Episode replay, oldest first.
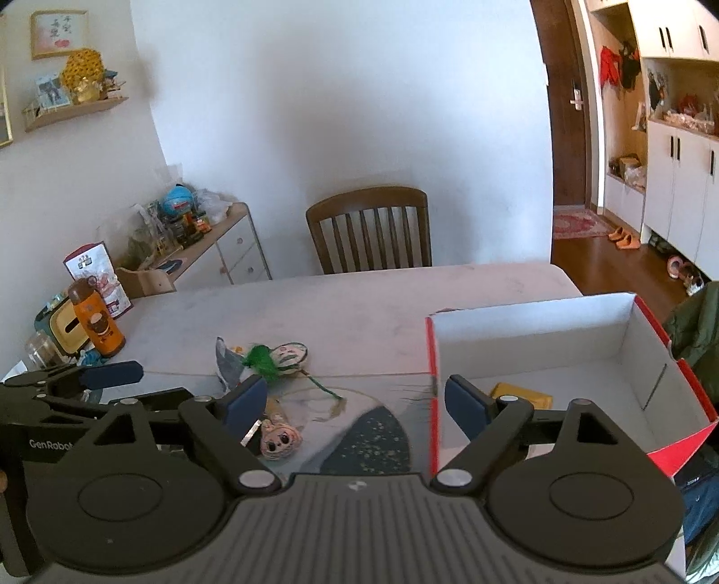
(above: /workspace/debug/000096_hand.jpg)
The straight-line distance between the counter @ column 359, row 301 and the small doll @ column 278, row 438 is 32 centimetres.
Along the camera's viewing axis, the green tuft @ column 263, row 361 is 45 centimetres out.
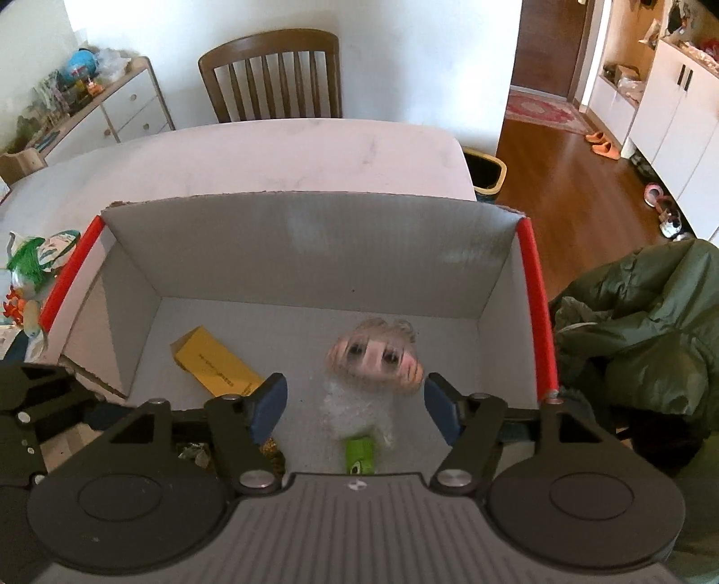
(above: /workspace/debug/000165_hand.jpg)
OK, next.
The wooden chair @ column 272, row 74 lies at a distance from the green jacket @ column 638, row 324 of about 113 centimetres.
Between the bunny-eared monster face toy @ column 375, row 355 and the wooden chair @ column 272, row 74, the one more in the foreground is the bunny-eared monster face toy.
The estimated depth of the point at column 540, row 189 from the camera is 144 centimetres.
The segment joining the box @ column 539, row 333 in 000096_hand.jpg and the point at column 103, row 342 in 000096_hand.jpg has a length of 85 centimetres.
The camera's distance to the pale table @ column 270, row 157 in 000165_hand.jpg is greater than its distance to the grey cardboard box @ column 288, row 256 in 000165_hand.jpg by 16 centimetres.
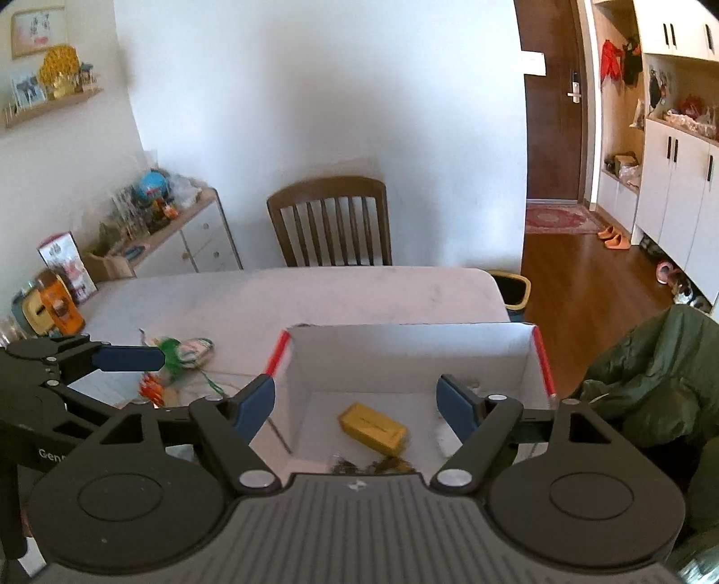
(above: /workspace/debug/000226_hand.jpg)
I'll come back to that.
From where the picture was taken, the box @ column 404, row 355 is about 37 centimetres away.
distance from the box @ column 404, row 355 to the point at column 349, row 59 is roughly 108 centimetres
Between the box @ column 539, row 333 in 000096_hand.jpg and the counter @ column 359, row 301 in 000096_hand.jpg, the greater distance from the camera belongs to the counter.
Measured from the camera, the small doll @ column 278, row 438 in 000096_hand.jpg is 36 centimetres away.
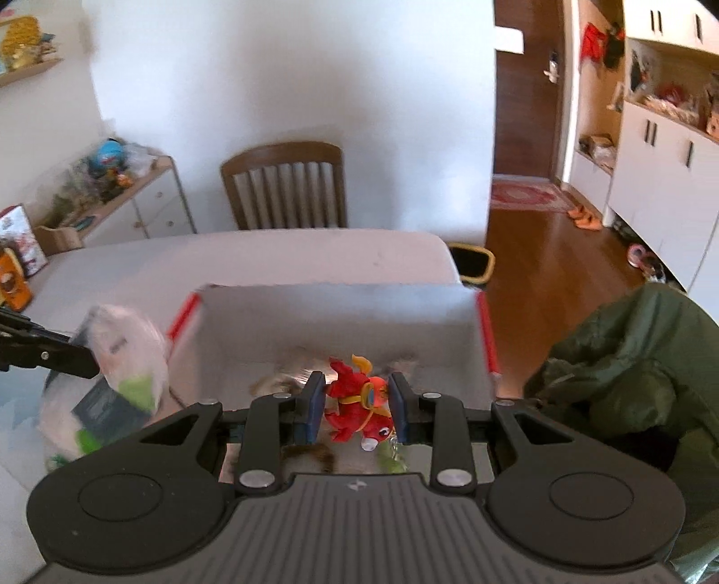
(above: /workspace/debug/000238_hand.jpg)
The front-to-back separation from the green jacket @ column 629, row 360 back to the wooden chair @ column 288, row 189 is 76 centimetres.
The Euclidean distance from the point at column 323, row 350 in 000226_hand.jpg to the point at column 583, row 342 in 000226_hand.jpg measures 147 centimetres.
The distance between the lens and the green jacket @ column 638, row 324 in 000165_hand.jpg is 36 centimetres.
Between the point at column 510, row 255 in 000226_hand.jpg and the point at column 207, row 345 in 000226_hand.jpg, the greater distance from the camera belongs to the point at column 510, row 255 in 000226_hand.jpg.
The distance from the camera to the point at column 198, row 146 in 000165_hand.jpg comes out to 41 centimetres.
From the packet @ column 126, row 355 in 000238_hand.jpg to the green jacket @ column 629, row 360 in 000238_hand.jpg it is 64 centimetres.
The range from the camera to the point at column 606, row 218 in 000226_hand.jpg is 213 centimetres.
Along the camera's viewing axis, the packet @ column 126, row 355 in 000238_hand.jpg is 17 centimetres out.
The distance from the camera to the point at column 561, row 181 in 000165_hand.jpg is 148 centimetres.
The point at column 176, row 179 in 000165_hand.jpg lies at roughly 37 centimetres from the camera.
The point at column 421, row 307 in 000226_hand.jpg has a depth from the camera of 54 centimetres.
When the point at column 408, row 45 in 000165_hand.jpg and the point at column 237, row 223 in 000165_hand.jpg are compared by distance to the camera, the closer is the point at column 237, row 223 in 000165_hand.jpg.
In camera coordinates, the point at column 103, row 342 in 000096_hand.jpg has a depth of 62 centimetres.
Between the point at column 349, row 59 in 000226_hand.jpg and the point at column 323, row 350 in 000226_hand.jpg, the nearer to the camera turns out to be the point at column 323, row 350 in 000226_hand.jpg.
